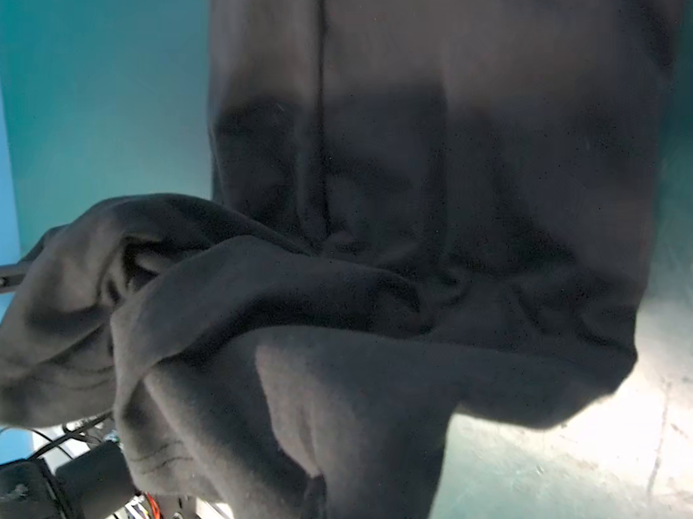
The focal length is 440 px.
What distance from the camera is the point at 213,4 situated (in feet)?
0.80

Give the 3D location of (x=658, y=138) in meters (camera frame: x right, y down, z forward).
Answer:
(0.105, -0.039, 0.154)

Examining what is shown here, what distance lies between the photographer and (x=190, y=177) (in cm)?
31.3

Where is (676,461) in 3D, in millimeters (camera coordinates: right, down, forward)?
(125, 72, 174)

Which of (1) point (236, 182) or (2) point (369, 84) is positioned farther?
(1) point (236, 182)

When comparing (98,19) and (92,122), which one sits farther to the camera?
(92,122)

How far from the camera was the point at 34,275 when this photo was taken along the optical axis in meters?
0.15

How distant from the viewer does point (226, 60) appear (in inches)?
9.05

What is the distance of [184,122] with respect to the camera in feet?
1.00

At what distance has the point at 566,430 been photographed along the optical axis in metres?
0.20

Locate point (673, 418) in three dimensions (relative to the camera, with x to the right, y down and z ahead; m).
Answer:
(0.122, 0.056, 0.172)

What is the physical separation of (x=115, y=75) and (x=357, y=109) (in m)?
0.25

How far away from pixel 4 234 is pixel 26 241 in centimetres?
4.6

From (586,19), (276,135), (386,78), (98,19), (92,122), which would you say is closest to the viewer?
(586,19)

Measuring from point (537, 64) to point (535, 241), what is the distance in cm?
5.9

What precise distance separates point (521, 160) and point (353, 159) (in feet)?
0.24

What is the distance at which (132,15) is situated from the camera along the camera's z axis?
318mm

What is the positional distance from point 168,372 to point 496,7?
0.520ft

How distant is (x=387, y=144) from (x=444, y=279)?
0.198 feet

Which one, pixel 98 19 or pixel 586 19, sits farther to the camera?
pixel 98 19

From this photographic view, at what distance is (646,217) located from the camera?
157mm

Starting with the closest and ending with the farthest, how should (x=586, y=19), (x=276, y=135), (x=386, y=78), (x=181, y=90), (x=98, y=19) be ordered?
1. (x=586, y=19)
2. (x=386, y=78)
3. (x=276, y=135)
4. (x=181, y=90)
5. (x=98, y=19)

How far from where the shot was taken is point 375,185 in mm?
200
